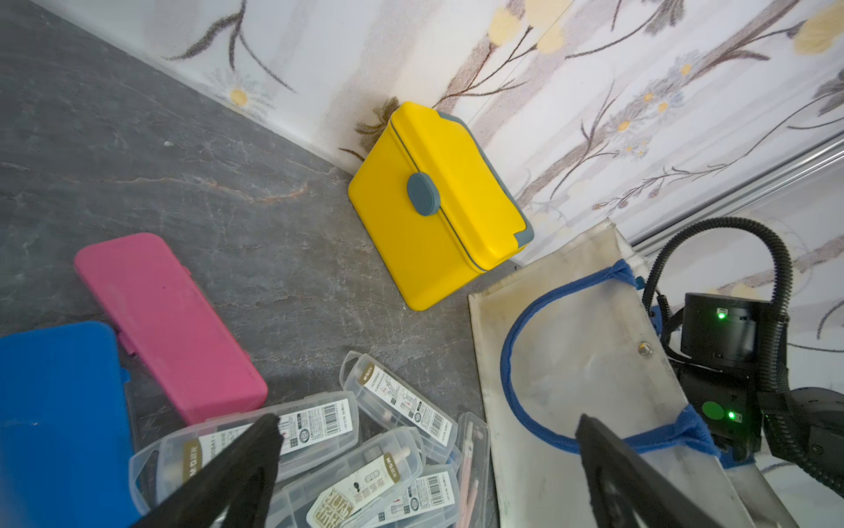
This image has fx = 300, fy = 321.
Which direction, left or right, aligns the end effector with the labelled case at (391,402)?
Left

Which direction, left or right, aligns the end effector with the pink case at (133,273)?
Left

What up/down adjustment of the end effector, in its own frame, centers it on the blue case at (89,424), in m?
0.067 metres down

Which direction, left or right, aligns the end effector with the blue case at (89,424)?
Left

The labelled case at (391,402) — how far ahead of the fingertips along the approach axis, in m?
0.134 metres

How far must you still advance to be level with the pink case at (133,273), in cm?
12.3 centimetres

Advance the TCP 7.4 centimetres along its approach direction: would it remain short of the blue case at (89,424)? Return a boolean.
False

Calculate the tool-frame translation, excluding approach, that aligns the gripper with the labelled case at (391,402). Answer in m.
0.036 metres left, 0.154 metres down

